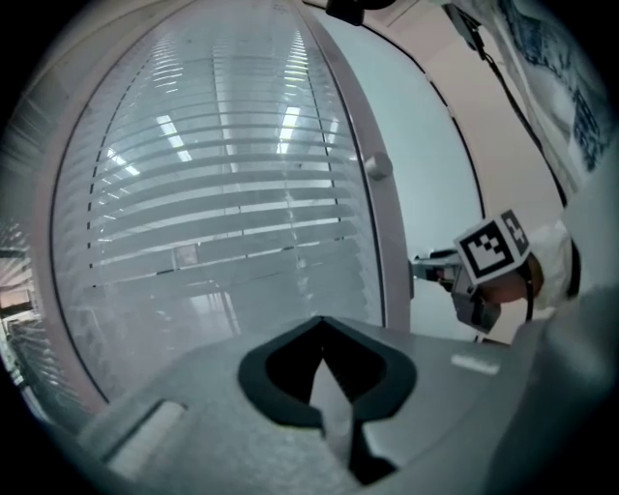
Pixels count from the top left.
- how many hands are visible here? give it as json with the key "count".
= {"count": 1}
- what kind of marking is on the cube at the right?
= it has black and white square patterns, like a fiducial marker.
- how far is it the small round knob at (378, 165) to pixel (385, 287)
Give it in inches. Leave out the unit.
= 5.6
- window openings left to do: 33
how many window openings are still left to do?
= 33 window openings
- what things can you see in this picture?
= there's a glass panel with blinds, a frame with a small knob, a gripper up close, and another device with a marker cube near a hand.
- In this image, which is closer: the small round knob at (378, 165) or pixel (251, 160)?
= pixel (251, 160)
